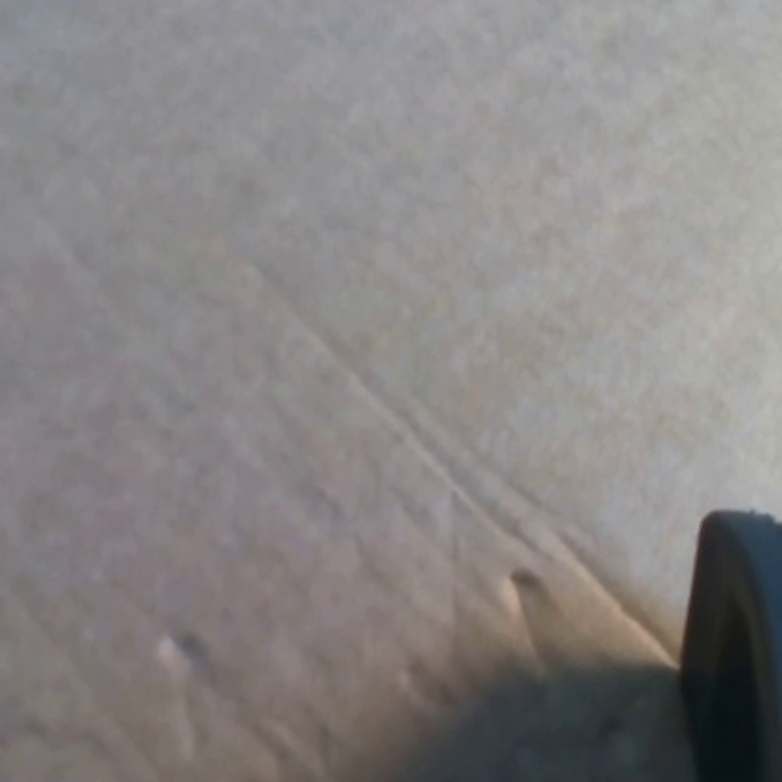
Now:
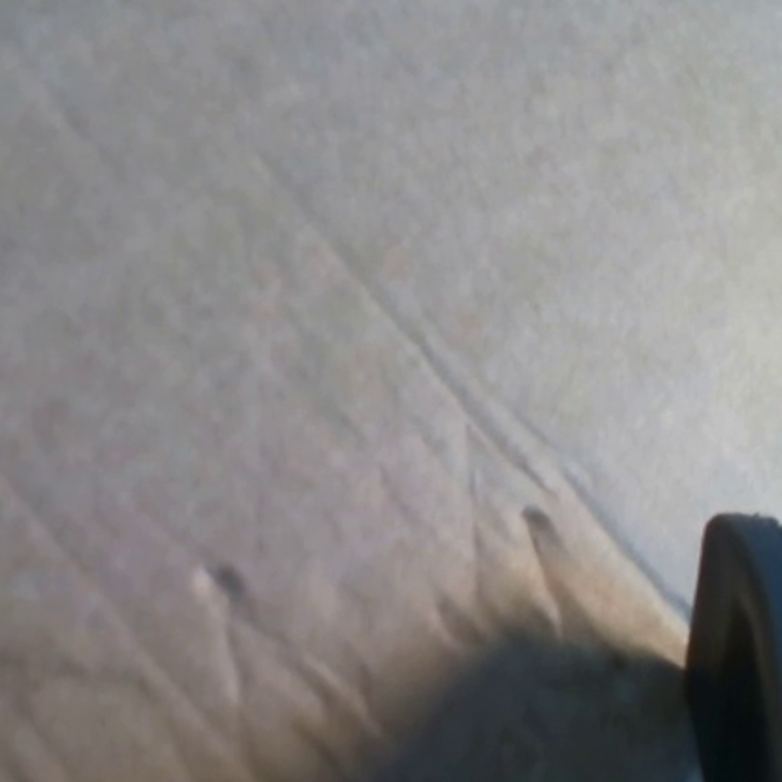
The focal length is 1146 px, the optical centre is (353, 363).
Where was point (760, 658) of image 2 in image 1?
on the gripper
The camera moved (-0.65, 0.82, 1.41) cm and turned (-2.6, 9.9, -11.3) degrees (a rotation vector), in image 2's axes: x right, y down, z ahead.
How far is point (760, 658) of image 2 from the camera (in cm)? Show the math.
Same point in image 1: it moves with the camera, so can't triangulate
Estimated depth ~ 8.9 cm
